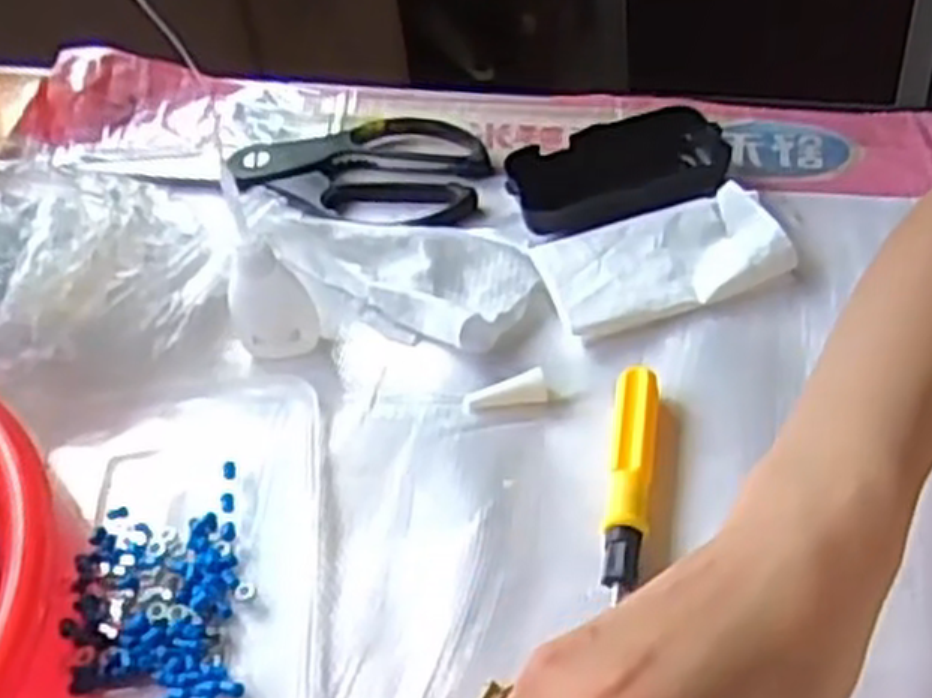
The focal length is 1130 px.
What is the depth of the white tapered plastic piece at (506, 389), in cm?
47.5
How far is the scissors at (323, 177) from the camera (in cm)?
58.8
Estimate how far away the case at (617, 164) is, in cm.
56.1
